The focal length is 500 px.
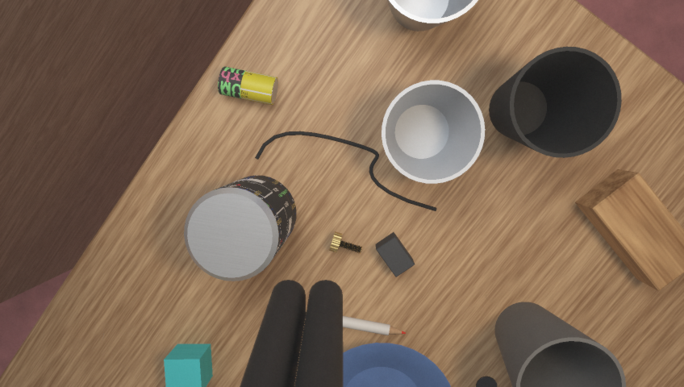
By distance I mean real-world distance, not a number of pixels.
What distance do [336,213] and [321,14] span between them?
0.614ft

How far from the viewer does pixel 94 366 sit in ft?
1.71

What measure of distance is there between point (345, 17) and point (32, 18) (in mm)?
426

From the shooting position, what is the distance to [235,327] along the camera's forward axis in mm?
510

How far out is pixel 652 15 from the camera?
131.7 cm

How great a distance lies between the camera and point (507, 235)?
0.48 meters

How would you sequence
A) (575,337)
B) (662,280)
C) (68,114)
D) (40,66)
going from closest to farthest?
(575,337) → (662,280) → (40,66) → (68,114)

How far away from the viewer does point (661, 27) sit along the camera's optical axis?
1320mm

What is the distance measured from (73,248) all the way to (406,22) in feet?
3.83

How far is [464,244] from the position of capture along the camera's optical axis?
0.49m

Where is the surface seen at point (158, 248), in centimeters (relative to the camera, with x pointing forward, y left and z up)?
(50.3, 18.4, -5.5)

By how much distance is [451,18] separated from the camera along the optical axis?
0.37m

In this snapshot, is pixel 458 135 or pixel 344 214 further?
pixel 344 214

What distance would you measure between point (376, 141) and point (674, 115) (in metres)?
0.28

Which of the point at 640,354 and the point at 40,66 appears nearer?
the point at 640,354

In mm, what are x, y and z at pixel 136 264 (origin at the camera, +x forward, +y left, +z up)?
(506, 207, -71)

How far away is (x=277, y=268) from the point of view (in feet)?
1.64
